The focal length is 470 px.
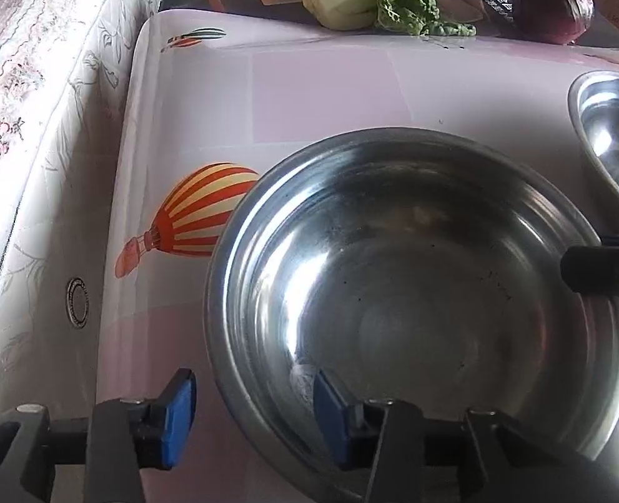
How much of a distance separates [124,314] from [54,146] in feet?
0.641

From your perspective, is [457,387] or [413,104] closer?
[457,387]

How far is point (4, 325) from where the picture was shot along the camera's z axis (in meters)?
0.243

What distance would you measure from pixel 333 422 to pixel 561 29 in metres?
0.464

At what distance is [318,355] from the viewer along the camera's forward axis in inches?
7.07

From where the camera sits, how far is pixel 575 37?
0.397 meters

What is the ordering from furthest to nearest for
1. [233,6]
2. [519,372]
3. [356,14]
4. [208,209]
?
[233,6], [356,14], [208,209], [519,372]

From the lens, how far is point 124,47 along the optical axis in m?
0.538

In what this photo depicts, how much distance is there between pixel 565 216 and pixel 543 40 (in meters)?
0.332

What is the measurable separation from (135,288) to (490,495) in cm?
20.5

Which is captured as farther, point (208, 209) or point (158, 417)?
point (208, 209)

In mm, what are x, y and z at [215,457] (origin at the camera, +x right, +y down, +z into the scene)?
(-37, 84, 174)

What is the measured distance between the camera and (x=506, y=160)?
193 mm

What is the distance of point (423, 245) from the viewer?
0.205 meters

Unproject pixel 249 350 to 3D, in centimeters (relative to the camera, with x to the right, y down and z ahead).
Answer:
(-2.0, 3.4, 15.7)

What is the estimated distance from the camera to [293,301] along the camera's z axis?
18.6 centimetres

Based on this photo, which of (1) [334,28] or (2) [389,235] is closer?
(2) [389,235]

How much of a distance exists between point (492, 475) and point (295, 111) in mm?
259

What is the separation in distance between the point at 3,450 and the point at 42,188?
0.967 feet

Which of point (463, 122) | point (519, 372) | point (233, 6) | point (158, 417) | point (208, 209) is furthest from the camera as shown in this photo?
point (233, 6)

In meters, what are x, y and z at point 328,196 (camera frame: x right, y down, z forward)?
(0.008, -0.023, 0.196)

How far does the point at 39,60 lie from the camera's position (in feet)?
0.950

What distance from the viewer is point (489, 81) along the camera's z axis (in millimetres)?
315
